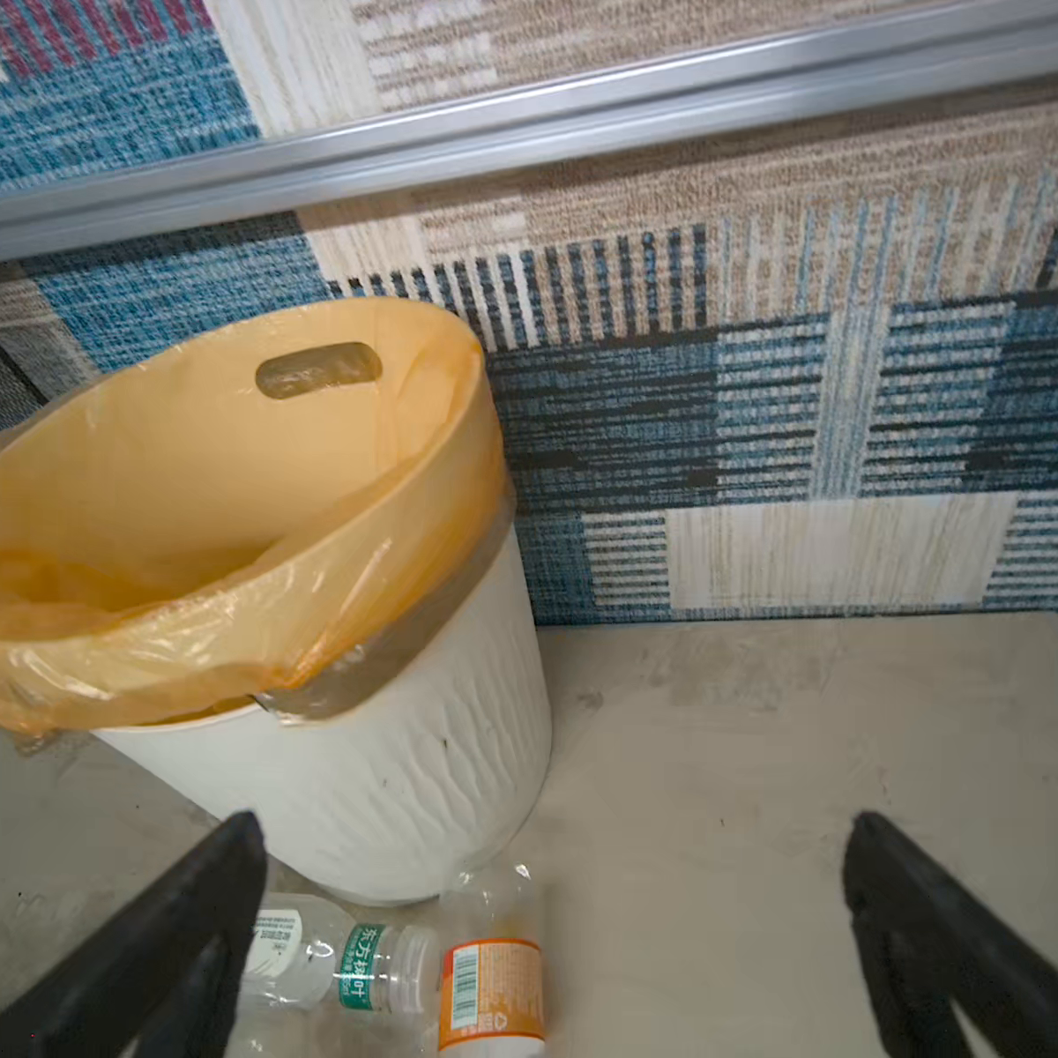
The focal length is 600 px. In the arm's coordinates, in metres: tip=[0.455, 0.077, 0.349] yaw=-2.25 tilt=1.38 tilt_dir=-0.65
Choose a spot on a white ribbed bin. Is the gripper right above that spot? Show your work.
White ribbed bin: at (386, 795)
Where the gripper would land: below the image
Gap right in the image ≈ -0.117 m
Gap up in the image ≈ 0.118 m
Image right, in the arm's axes = (cos(yaw), sin(yaw)) = (cos(-2.25), sin(-2.25)) = (-0.628, -0.778)
Image up, in the arm's axes = (-sin(yaw), cos(yaw)) = (0.778, -0.628)
Move = gap right · image right + gap up · image up = -0.117 · (-0.628, -0.778) + 0.118 · (0.778, -0.628) = (0.165, 0.017) m
New position = tip + move = (0.455, 0.077) + (0.165, 0.017) = (0.620, 0.094) m
Distance to move = √(0.165² + 0.017²) = 0.166 m
Lined up (within 0.02 m)? 0.166 ≥ 0.02, so no
